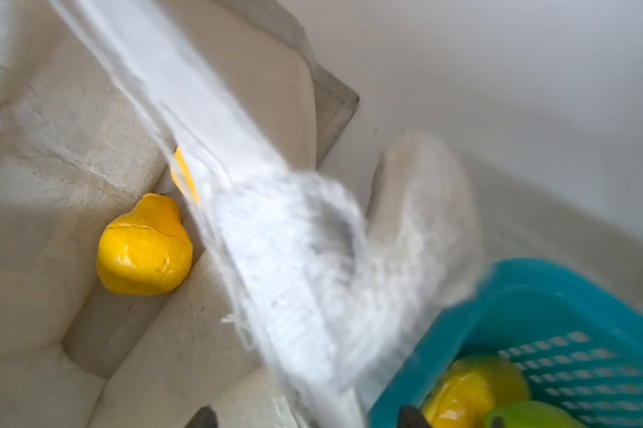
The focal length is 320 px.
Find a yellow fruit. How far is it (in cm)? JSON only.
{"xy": [144, 247], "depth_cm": 23.9}
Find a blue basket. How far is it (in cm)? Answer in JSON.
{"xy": [615, 365], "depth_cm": 14.6}
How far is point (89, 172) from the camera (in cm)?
25.4
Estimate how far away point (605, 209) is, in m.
0.239
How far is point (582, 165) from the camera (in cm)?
25.0
